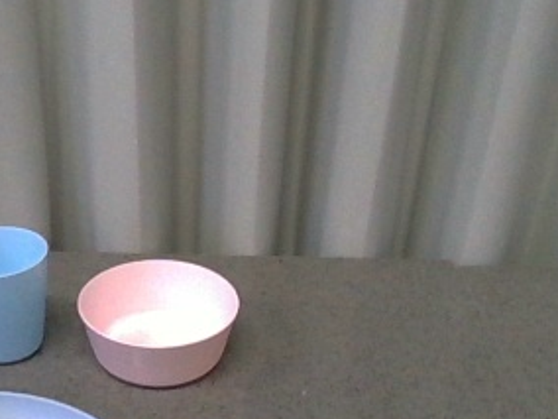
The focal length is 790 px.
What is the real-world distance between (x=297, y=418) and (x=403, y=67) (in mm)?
316

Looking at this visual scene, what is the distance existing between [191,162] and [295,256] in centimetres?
13.3

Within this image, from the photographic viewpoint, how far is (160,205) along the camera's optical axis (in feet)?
2.379

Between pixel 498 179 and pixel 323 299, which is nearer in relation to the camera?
pixel 323 299

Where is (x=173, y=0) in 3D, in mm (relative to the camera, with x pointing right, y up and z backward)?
(-89, 172, -665)

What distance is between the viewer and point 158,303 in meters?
0.629

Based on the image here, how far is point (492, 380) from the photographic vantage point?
58.9cm

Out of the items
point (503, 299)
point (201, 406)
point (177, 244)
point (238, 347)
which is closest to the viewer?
point (201, 406)

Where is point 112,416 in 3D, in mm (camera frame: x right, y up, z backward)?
(-112, -140, -514)

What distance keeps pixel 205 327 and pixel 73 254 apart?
187 millimetres

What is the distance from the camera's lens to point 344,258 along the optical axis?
75.2cm

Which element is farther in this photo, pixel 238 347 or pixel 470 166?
pixel 470 166

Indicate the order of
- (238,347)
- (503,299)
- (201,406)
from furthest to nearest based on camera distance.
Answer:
(503,299) > (238,347) > (201,406)

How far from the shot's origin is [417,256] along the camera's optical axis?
79.2 centimetres

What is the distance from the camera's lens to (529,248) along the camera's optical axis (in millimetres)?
788

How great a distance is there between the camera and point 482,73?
28.06 inches

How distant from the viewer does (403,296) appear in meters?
0.694

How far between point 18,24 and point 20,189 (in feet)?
0.481

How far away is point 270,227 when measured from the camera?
0.748 metres

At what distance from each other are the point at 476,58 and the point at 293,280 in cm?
24.2

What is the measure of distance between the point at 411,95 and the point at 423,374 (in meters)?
0.251

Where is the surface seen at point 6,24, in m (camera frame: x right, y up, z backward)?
(-0.223, 0.153, -0.632)
